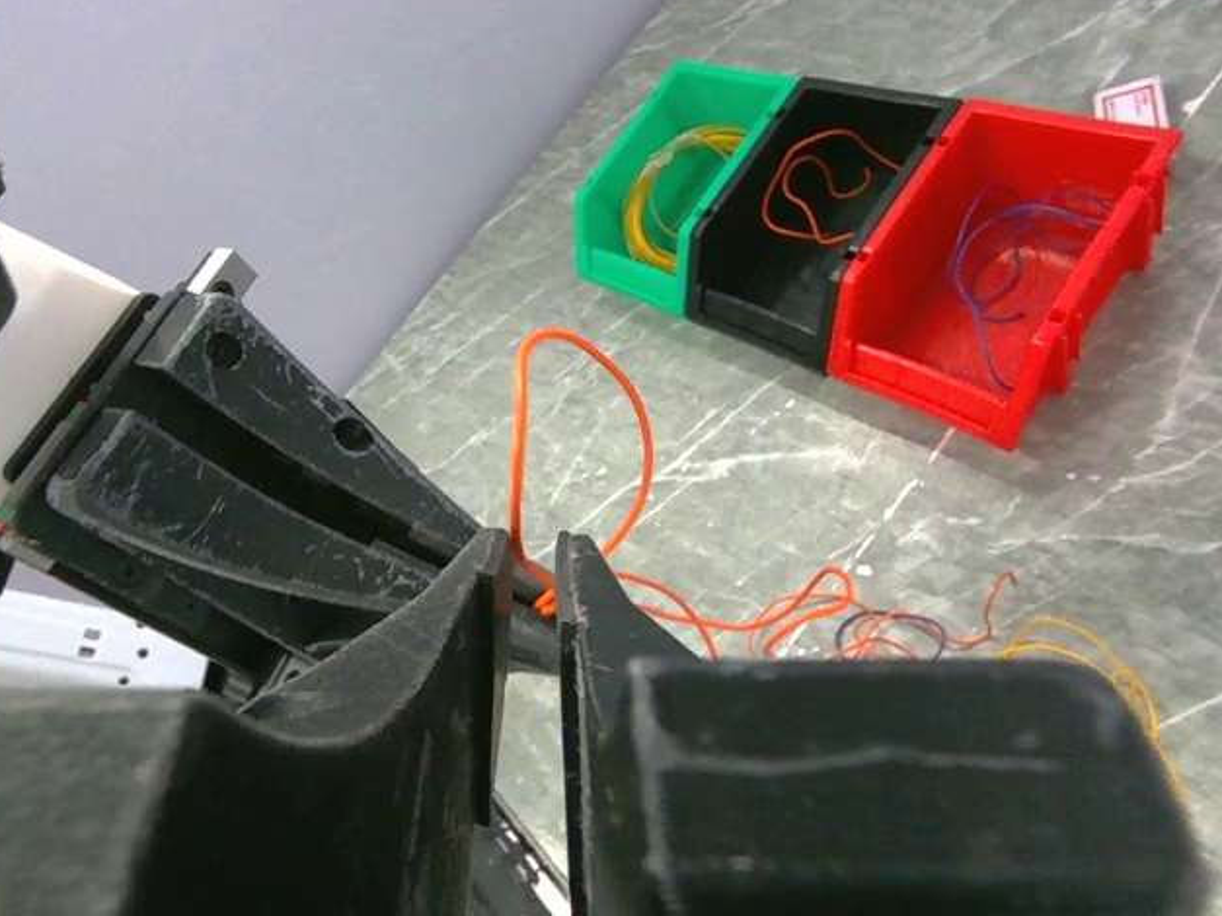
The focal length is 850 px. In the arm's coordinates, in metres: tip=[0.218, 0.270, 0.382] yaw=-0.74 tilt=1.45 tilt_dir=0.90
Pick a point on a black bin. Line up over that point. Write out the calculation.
Black bin: pixel (770, 312)
Where the gripper would land: (921, 828)
Offset right in the image ~ -0.022 m
Offset up in the image ~ 0.309 m
Image right, in the arm's axes = (cos(yaw), sin(yaw)) = (cos(-0.74), sin(-0.74)) = (0.738, -0.674)
Image up, in the arm's axes = (-sin(yaw), cos(yaw)) = (0.674, 0.738)
Move = offset right * image right + offset up * image up = -0.022 * (0.738, -0.674) + 0.309 * (0.674, 0.738) = (0.192, 0.243) m
New position = tip + move = (0.218, 0.270) + (0.192, 0.243) = (0.410, 0.513) m
Length of the move = sqrt(0.192**2 + 0.243**2) = 0.310 m
Lined up already (within 0.02 m)? 0.310 >= 0.02, so no
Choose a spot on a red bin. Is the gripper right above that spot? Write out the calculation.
Red bin: pixel (932, 369)
Where the gripper would land: (921, 828)
Offset right in the image ~ 0.063 m
Offset up in the image ~ 0.232 m
Image right, in the arm's axes = (cos(yaw), sin(yaw)) = (cos(-0.74), sin(-0.74)) = (0.738, -0.674)
Image up, in the arm's axes = (-sin(yaw), cos(yaw)) = (0.674, 0.738)
Move = offset right * image right + offset up * image up = 0.063 * (0.738, -0.674) + 0.232 * (0.674, 0.738) = (0.203, 0.129) m
New position = tip + move = (0.218, 0.270) + (0.203, 0.129) = (0.421, 0.399) m
Length of the move = sqrt(0.203**2 + 0.129**2) = 0.241 m
Lined up (within 0.02 m)? 0.241 >= 0.02, so no
